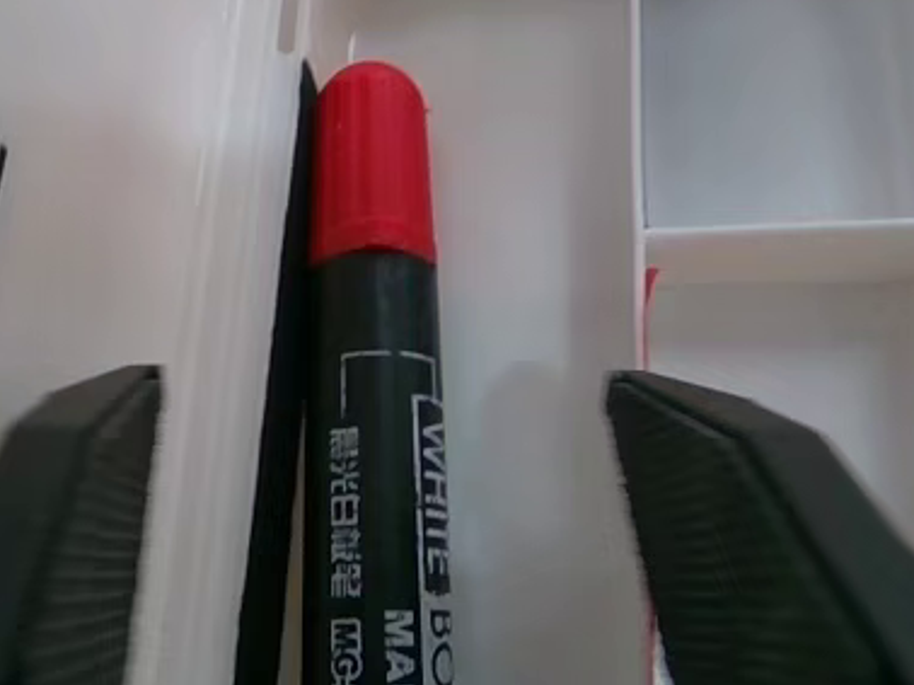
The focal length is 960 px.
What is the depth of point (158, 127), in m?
0.125
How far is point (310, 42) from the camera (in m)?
0.156
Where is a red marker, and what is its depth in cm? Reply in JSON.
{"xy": [373, 543], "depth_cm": 12.1}
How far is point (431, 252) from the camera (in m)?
0.136
